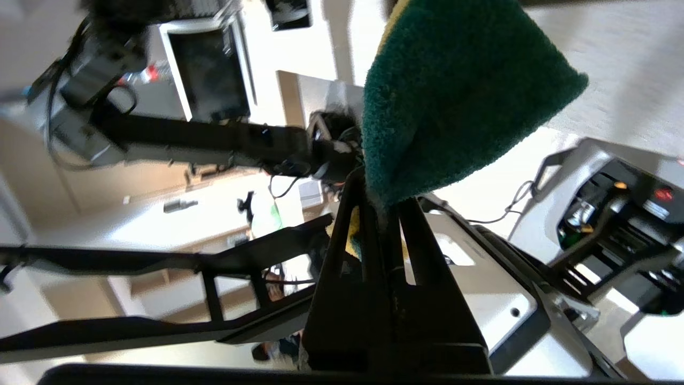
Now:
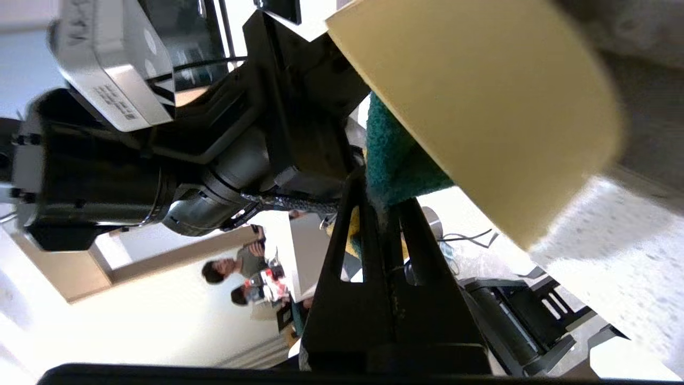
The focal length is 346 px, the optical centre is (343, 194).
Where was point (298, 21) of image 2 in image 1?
[309, 24]
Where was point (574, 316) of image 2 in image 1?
[594, 287]
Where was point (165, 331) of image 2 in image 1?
out of view
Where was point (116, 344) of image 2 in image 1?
out of view
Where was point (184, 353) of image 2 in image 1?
out of view
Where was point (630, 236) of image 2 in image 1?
[561, 44]
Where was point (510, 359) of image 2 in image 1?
[518, 273]
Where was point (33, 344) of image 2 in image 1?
out of view
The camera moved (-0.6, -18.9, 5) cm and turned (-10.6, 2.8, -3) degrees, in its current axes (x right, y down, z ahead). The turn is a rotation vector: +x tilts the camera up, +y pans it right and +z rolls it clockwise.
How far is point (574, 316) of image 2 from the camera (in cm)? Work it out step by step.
In image 1: (594, 287)
Lens distortion: small
Corrected for the turn = (594, 287) rotated by (10.6, -2.8, 3) degrees = (558, 231)
Parallax in y = 231 - 316 = -85 px
Pixels from centre = 231 - 194 = 37 px
Depth = (focal length * move down - pixels from centre * move ahead) / parallax = (346 * (-18.9) - 37 * 5) / (-85) = (-6539.4 - 185) / (-85) = -6724.4 / (-85) = 79.1 cm
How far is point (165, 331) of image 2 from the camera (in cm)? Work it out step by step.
In image 1: out of view, so can't triangulate
Depth: about 372.3 cm
